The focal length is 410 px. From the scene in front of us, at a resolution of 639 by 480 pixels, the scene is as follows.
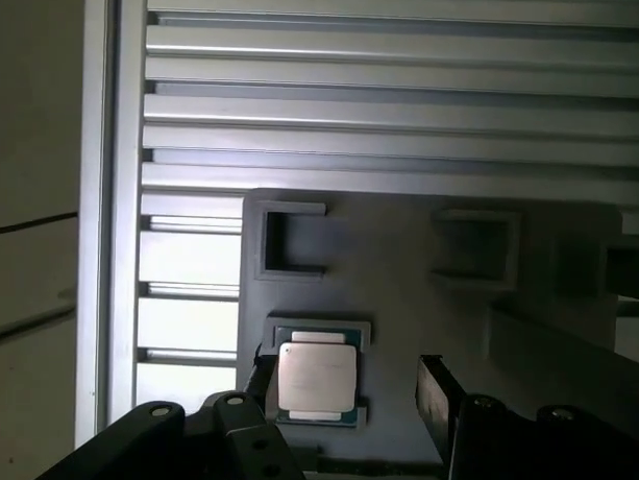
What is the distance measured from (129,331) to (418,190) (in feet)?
0.622

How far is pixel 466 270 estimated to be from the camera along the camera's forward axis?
0.770ft

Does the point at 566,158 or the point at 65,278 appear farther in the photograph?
the point at 65,278

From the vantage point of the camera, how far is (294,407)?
0.728 ft

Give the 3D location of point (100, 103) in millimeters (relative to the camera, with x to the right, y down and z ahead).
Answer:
(-128, -79, 238)

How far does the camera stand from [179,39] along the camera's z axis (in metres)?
0.239

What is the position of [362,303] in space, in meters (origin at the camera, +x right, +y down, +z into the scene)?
(0.024, 0.036, 0.235)

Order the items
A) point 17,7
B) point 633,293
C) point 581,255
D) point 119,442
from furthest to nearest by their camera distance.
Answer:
point 17,7
point 581,255
point 633,293
point 119,442

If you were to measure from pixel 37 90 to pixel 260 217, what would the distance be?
1153 mm

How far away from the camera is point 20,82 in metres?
1.039

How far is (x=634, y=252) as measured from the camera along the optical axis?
0.662 feet

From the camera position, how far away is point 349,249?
23.5 cm

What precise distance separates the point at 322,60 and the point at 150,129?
108 millimetres

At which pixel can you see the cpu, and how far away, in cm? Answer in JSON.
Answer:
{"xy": [317, 379], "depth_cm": 22.2}

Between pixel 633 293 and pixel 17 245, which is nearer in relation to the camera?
pixel 633 293

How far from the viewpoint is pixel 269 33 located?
23.8cm

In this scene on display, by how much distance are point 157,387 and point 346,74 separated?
0.216 meters

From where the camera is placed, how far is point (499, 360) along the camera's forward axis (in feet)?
0.759
